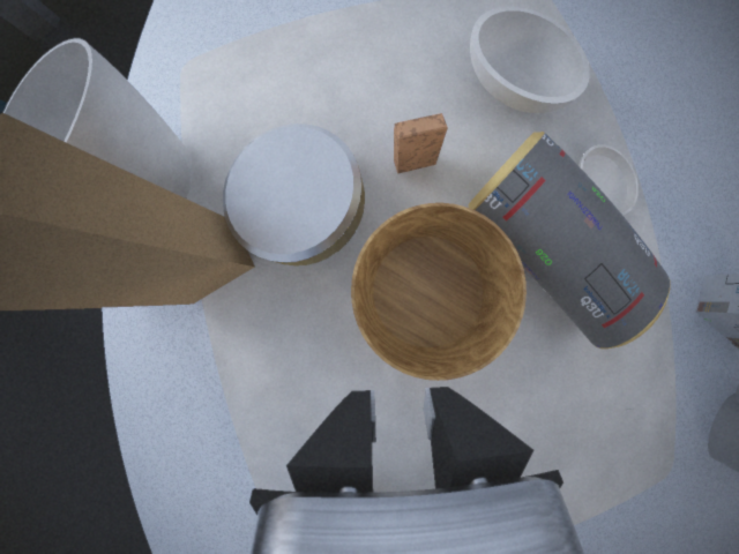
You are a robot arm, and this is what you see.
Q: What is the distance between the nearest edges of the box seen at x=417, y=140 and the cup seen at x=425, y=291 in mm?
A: 37
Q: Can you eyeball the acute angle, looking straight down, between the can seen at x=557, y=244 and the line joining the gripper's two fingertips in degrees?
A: 46
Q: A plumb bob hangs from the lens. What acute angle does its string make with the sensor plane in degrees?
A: 86
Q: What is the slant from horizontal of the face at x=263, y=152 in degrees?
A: 0
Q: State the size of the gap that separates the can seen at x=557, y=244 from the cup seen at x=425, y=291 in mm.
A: 6
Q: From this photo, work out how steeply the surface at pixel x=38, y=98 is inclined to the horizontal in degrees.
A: 87
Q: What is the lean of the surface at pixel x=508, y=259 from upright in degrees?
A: 3
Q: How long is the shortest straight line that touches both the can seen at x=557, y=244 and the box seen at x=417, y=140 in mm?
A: 34
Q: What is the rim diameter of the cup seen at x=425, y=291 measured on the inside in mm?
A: 80
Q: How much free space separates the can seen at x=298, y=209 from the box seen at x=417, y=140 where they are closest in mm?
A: 23
